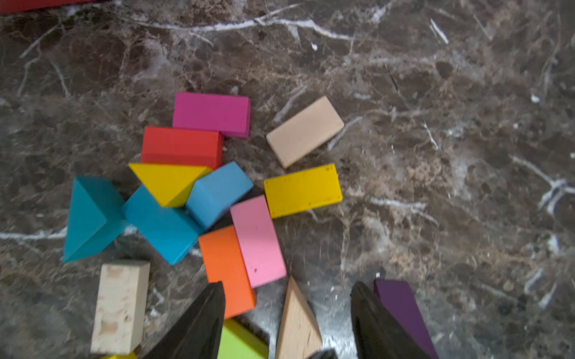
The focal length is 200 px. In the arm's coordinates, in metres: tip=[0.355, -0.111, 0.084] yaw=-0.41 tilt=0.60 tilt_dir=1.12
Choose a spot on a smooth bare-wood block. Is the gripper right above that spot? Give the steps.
Smooth bare-wood block: pixel (302, 133)
Spot straight below the gripper: (283, 260)
Gap right in the image ≈ 0.016 m
Gap up in the image ≈ 0.093 m
Image right, in the arm's axes = (cos(yaw), sin(yaw)) = (cos(-0.41), sin(-0.41)) = (0.917, -0.399)
Image up, in the arm's axes = (-sin(yaw), cos(yaw)) = (0.399, 0.917)
Move = gap right × image right + gap up × image up = 0.016 × (0.917, -0.399) + 0.093 × (0.399, 0.917) = (0.052, 0.079) m
Target = tip + move = (0.355, -0.111) + (0.052, 0.079) = (0.407, -0.032) m
Distance to move = √(0.052² + 0.079²) = 0.095 m
Lined up (within 0.02 m)? 0.095 ≥ 0.02, so no
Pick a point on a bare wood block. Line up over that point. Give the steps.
Bare wood block: pixel (122, 289)
Spot straight below the gripper: (283, 260)
Gap right in the image ≈ -0.121 m
Gap up in the image ≈ -0.020 m
Image right, in the arm's axes = (cos(yaw), sin(yaw)) = (cos(-0.41), sin(-0.41)) = (0.917, -0.399)
Image up, in the arm's axes = (-sin(yaw), cos(yaw)) = (0.399, 0.917)
Move = gap right × image right + gap up × image up = -0.121 × (0.917, -0.399) + (-0.020) × (0.399, 0.917) = (-0.119, 0.030) m
Target = tip + move = (0.355, -0.111) + (-0.119, 0.030) = (0.236, -0.081) m
Distance to move = √((-0.119)² + 0.030²) = 0.123 m
Already lined up (within 0.02 m)? 0.123 ≥ 0.02, so no
